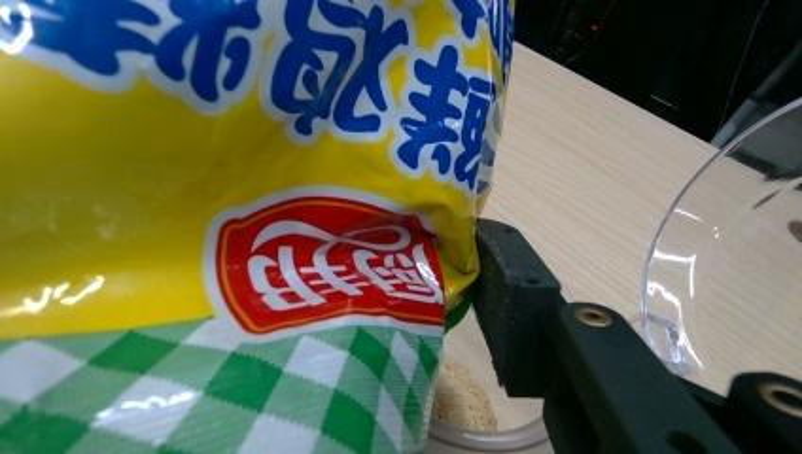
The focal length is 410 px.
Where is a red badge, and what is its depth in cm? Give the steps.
Position in the image: (324, 258)
Edge pixels: (325, 196), (331, 317)
Span in the image = sqrt((331 - 325)**2 + (317 - 196)**2) = 121 px
Physical span ~ 2.4 cm
Depth = focal length * physical span / span in the image = 410 * 2.4 / 121 = 8.1 cm
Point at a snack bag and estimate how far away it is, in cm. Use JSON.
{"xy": [212, 294], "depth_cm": 7.0}
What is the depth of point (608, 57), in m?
1.88
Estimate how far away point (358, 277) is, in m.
0.08
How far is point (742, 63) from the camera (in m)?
1.56
